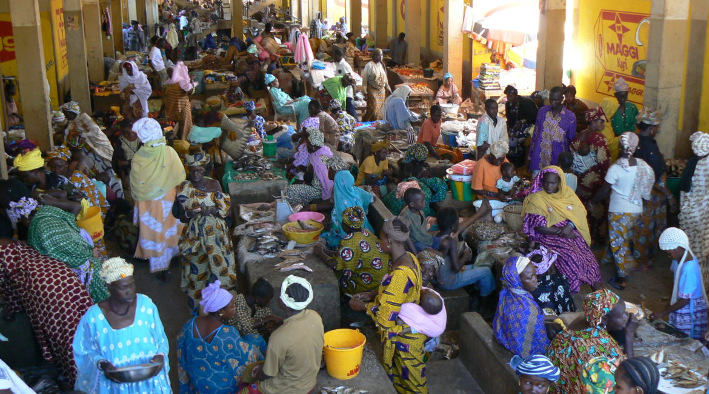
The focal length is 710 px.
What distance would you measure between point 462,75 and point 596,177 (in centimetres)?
895

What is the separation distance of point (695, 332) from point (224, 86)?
13057 mm

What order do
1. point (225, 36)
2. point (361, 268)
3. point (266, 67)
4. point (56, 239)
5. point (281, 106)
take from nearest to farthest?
point (56, 239) < point (361, 268) < point (281, 106) < point (266, 67) < point (225, 36)

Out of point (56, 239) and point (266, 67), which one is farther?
point (266, 67)

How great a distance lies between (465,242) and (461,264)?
0.42 meters

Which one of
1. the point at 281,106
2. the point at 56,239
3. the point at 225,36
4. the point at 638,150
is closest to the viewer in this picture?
the point at 56,239

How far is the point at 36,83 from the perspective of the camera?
431 inches

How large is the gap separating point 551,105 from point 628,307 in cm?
416

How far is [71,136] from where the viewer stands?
9.95m

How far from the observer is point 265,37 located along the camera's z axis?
21156mm

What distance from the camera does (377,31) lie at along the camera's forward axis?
24750 millimetres

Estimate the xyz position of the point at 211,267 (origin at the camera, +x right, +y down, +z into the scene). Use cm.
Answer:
(-146, 71, 720)

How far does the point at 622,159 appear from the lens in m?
7.69

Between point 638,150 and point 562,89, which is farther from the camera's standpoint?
point 562,89

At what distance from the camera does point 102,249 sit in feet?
25.8

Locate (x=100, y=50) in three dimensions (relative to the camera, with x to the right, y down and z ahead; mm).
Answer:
(-6479, -3739, 18031)

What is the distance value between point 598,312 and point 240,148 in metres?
7.22

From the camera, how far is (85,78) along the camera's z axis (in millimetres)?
15305

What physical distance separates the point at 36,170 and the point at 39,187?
19 cm

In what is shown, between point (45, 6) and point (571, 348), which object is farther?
point (45, 6)

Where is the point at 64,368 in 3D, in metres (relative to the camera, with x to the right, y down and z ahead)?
(-2.42, 1.44, 5.90)

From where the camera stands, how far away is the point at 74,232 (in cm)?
607

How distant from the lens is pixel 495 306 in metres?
7.63
